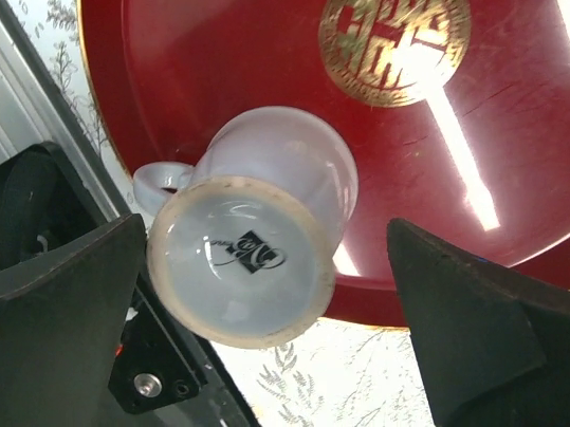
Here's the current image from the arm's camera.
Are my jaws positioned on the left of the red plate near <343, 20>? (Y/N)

Y

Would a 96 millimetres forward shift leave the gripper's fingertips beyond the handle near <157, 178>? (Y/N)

Y

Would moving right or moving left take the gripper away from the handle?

Right

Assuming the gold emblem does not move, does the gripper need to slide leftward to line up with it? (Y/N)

N

